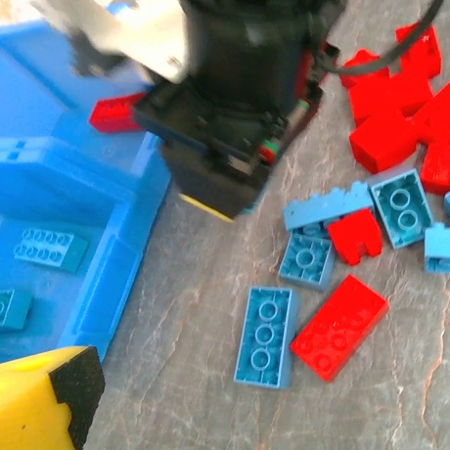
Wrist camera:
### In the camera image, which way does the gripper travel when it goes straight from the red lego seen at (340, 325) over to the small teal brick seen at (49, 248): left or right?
left

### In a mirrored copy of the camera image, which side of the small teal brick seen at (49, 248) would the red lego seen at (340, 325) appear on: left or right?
left

